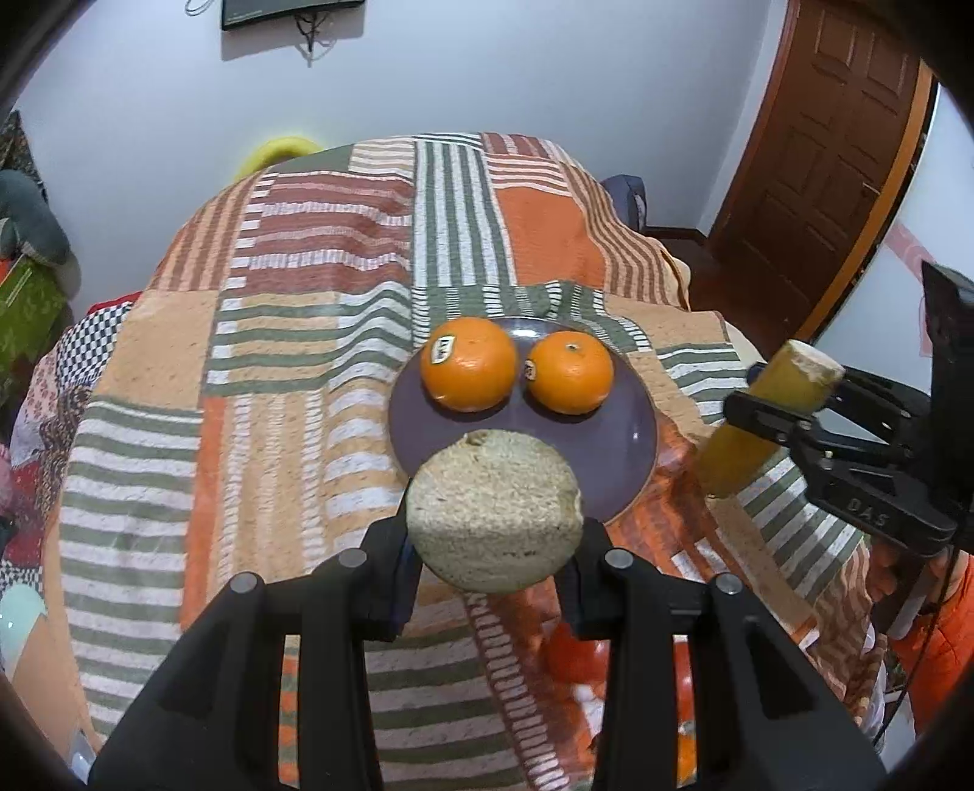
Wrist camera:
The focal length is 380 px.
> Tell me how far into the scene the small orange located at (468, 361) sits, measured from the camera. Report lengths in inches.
9.3
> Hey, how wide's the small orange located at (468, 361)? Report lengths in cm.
6.4
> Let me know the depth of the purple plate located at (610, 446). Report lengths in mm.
252
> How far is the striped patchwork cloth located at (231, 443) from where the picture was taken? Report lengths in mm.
231
